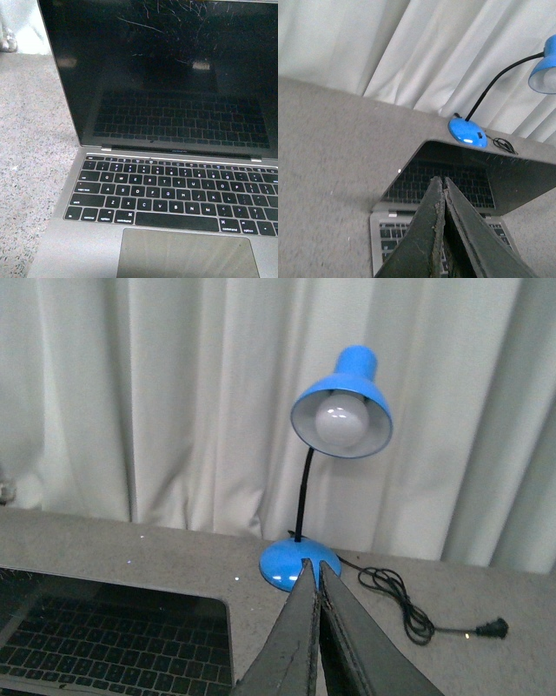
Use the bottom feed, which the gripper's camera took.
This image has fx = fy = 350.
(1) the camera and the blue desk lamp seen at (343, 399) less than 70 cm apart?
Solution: yes
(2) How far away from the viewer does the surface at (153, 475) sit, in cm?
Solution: 65.5 cm
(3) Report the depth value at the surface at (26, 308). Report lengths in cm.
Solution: 57.7 cm
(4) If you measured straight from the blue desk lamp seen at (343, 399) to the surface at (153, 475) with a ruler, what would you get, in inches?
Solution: 16.5 in
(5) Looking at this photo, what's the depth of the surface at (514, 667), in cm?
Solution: 44.7 cm
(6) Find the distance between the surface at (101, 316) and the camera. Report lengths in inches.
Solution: 21.7 in
